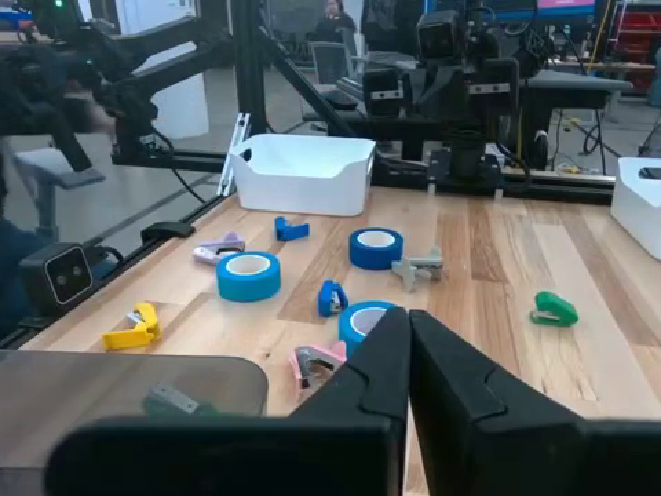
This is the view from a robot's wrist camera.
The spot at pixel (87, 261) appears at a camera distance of 17.6 inches.
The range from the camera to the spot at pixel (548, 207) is 26.3 inches.
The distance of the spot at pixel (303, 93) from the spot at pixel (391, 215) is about 10.2 inches.
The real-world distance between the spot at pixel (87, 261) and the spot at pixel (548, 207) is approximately 24.3 inches.
